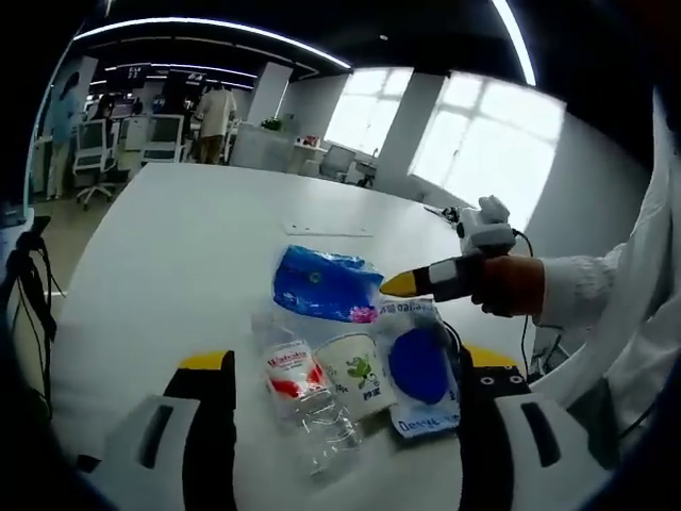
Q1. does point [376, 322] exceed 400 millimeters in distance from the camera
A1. nope

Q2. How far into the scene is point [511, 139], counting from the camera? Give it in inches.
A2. 71.0 inches

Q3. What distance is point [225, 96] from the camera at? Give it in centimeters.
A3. 179.9 centimeters

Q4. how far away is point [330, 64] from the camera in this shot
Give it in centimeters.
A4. 368.6 centimeters

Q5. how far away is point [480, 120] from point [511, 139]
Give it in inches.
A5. 19.0 inches

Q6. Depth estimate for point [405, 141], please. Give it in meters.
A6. 2.838 meters

